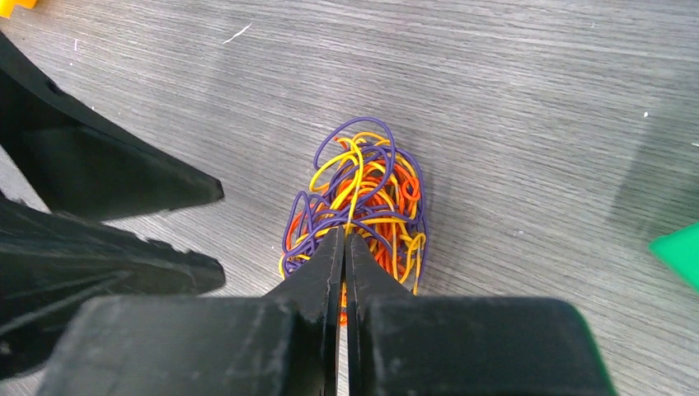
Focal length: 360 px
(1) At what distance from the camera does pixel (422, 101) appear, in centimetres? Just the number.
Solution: 18.9
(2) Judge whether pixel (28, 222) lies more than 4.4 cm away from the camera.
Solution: yes
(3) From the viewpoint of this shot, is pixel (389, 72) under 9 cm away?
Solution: no
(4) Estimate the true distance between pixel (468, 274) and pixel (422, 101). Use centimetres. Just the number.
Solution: 9.2
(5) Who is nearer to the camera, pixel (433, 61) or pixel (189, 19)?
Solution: pixel (433, 61)
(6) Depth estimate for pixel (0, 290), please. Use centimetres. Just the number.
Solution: 11.4
